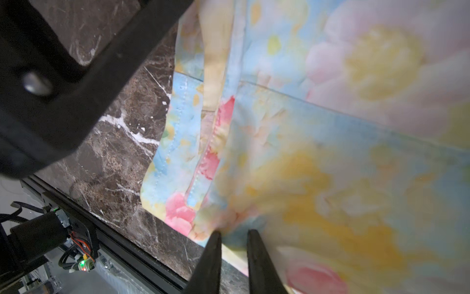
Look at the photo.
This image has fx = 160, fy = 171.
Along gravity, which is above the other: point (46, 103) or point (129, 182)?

Point (46, 103)

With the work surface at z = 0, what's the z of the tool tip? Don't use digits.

Four centimetres

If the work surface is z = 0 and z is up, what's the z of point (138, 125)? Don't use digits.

Zero centimetres

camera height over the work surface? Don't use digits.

Eleven centimetres

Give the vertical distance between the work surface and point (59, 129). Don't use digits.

Nine centimetres

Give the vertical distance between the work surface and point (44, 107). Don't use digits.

Nine centimetres

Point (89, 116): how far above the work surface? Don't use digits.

Eight centimetres

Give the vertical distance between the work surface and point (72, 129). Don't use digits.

Eight centimetres

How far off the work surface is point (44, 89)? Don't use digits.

Nine centimetres

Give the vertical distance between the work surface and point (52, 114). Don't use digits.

Nine centimetres

